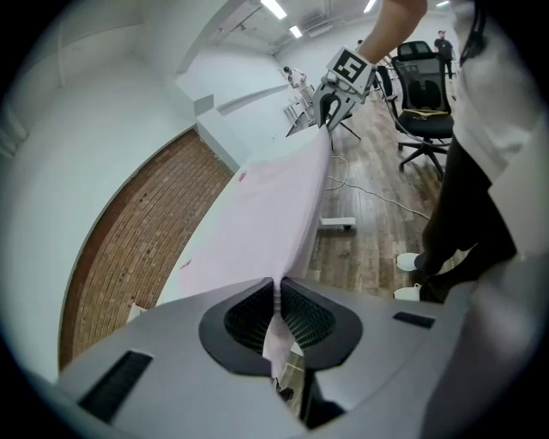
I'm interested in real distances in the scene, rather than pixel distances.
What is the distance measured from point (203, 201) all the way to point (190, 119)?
113.1 centimetres

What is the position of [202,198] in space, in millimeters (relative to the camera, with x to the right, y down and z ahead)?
(-949, -227, 1559)

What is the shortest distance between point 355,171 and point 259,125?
8.097ft

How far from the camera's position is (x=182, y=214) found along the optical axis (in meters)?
1.34

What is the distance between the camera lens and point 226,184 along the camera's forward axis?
6.161ft

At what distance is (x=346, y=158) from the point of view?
1.47m

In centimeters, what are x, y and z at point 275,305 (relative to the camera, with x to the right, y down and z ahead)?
(0.1, 7.6, 9.7)

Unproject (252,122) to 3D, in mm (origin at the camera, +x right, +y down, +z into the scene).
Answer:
(-489, -2094, 2502)

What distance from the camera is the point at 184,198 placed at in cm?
137.9

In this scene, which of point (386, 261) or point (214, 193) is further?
point (214, 193)

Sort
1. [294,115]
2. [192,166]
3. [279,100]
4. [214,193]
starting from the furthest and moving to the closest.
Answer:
[294,115], [279,100], [214,193], [192,166]

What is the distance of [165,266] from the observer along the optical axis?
3.705ft

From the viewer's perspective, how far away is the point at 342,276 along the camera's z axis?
2.598ft

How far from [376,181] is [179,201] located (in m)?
2.13

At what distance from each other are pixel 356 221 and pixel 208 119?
85.84 inches

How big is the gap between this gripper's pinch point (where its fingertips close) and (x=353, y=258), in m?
0.94

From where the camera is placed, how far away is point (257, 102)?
106.18 inches

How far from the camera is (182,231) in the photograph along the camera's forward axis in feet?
4.36

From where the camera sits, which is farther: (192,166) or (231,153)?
(231,153)

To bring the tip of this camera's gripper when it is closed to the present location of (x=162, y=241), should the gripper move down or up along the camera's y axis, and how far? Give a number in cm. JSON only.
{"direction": "down", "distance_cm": 22.7}

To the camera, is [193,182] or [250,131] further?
[250,131]

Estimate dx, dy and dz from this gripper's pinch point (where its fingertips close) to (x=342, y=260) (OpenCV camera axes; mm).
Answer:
(492, 274, 750)

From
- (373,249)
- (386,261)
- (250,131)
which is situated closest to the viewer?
(386,261)

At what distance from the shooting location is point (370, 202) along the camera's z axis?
38.33 inches

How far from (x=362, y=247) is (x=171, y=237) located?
1847 millimetres

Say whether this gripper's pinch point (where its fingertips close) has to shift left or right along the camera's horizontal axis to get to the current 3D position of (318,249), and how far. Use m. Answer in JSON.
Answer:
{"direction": "right", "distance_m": 0.356}

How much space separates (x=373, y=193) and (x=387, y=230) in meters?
0.39
